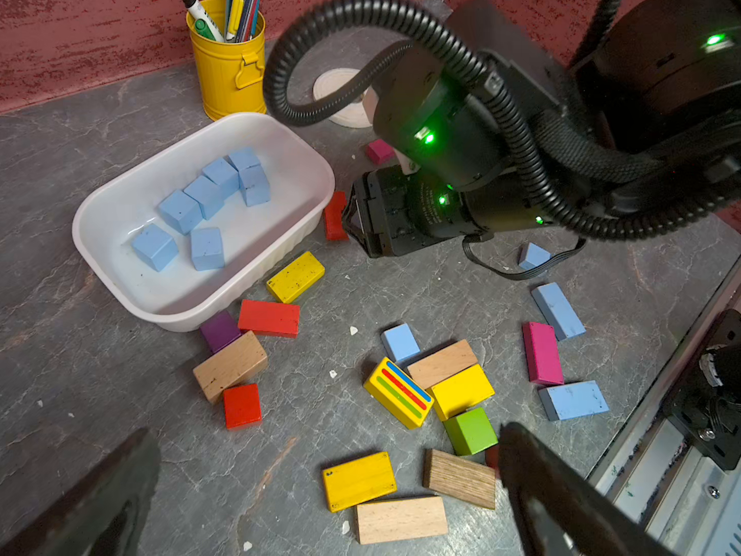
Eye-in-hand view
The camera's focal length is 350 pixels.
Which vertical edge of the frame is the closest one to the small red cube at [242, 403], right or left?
Left
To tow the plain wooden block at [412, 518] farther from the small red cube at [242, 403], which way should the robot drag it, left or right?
Right
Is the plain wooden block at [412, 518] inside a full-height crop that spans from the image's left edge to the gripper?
No
